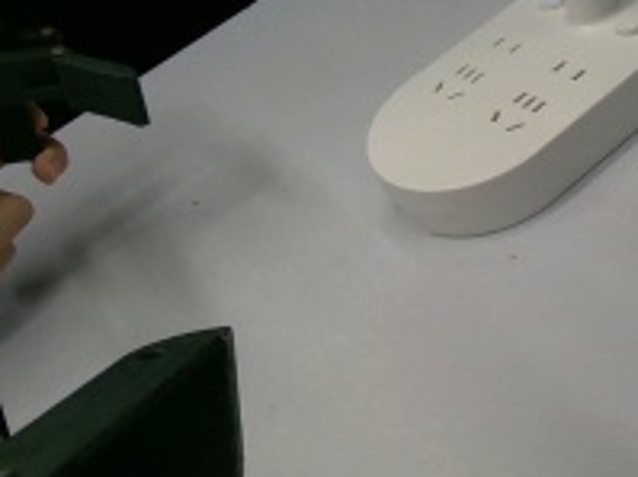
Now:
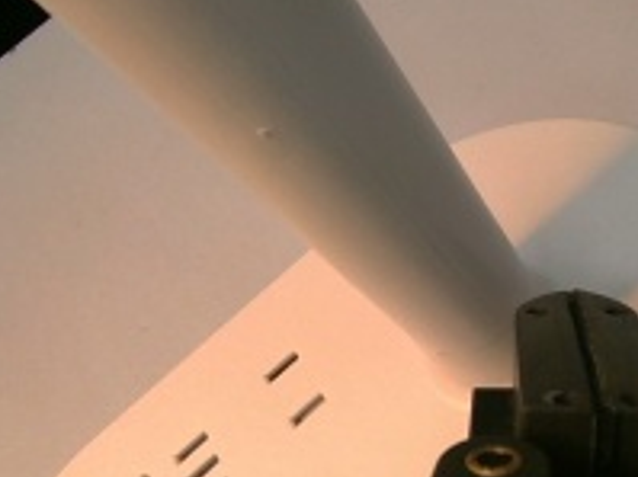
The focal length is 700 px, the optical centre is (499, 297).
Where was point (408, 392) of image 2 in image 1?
[560, 33]
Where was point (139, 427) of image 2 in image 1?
[431, 72]
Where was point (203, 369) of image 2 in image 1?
[459, 51]
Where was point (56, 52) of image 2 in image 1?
[278, 4]
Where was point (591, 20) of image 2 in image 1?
out of view
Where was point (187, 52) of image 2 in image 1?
out of view
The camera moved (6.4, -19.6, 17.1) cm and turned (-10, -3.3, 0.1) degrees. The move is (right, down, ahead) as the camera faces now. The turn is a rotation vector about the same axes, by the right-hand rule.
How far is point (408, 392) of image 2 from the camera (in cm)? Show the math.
Match in image 1: (560, 33)
Lens distortion: small
Corrected for the turn = (560, 33) rotated by (10, 3.3, -0.1) degrees = (608, -121)
Shift in y = -121 - 392 = -513 px
Pixels from centre = -121 - 297 = -418 px
Depth = (focal length · move down - pixels from centre · move ahead) / shift = (700 · (-19.6) - (-418) · 17.1) / (-513) = (-13720 - (-7147.8)) / (-513) = -6572.2 / (-513) = 12.8 cm
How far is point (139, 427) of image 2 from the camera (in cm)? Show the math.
Match in image 1: (431, 72)
Lens distortion: small
Corrected for the turn = (431, 72) rotated by (10, 3.3, -0.1) degrees = (467, -71)
Shift in y = -71 - 427 = -498 px
Pixels from centre = -71 - 297 = -368 px
Depth = (focal length · move down - pixels from centre · move ahead) / shift = (700 · (-19.6) - (-368) · 17.1) / (-498) = (-13720 - (-6292.8)) / (-498) = -7427.2 / (-498) = 14.9 cm
